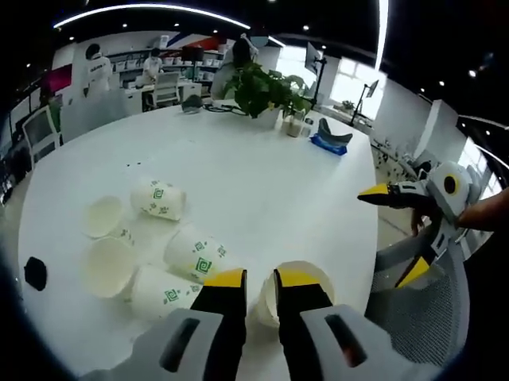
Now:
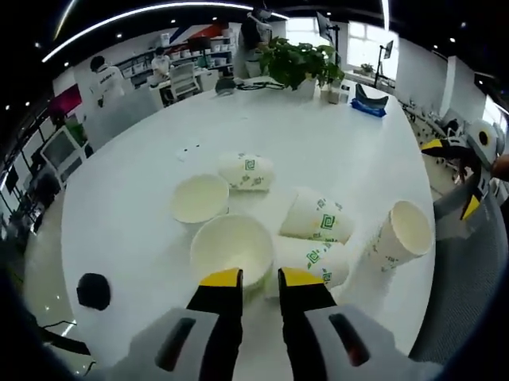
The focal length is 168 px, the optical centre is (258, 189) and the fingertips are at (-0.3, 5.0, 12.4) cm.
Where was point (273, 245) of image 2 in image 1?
[138, 276]
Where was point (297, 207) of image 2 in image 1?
[174, 244]
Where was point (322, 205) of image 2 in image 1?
[200, 248]
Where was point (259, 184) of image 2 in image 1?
[166, 213]
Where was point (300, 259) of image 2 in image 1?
[158, 293]
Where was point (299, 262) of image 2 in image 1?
[157, 296]
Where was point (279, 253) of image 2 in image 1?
[142, 281]
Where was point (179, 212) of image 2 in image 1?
[85, 225]
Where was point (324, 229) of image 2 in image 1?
[199, 272]
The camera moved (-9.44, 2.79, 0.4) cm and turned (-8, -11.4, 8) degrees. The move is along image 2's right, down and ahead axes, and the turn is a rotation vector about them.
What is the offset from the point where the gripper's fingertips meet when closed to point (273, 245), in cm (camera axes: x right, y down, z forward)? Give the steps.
Same point in image 1: (138, 276)
Lens distortion: too large to triangulate
Depth ~ 13.7 cm
Right of the camera ~ 1.2 cm
Down from the camera ~ 4.8 cm
From the fingertips = (right, down, depth) - fingertips = (1.2, 4.8, 13.7) - (-0.3, 5.0, 12.4) = (1.5, -0.2, 1.3) cm
Between the fingers? maybe
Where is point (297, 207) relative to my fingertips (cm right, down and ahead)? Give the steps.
Same point in image 1: (174, 244)
Lens distortion: too large to triangulate
Depth ~ 18.2 cm
Right of the camera = (x - centre x) * depth / focal length = (297 - 258) * 18.2 / 168 = 4.2 cm
Down from the camera = (y - centre y) * depth / focal length = (207 - 189) * 18.2 / 168 = 1.9 cm
From the fingertips = (right, down, depth) - fingertips = (4.2, 1.9, 18.2) - (-0.3, 5.0, 12.4) = (4.5, -3.1, 5.8) cm
Between the fingers? no
